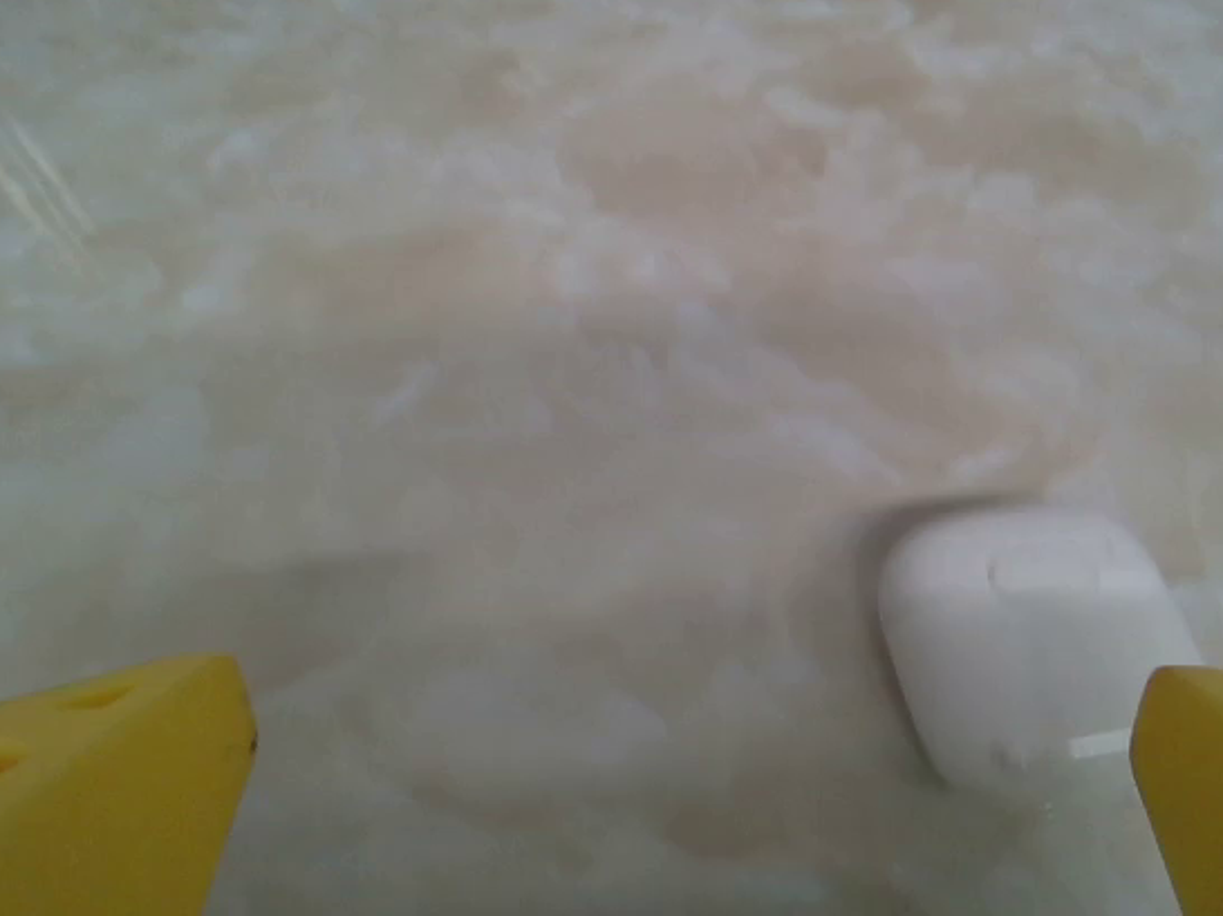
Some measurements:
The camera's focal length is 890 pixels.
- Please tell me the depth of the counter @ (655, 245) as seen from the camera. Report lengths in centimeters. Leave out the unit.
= 21.4
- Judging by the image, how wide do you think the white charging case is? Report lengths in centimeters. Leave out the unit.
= 4.4
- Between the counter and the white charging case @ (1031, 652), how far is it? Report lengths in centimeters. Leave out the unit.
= 12.7
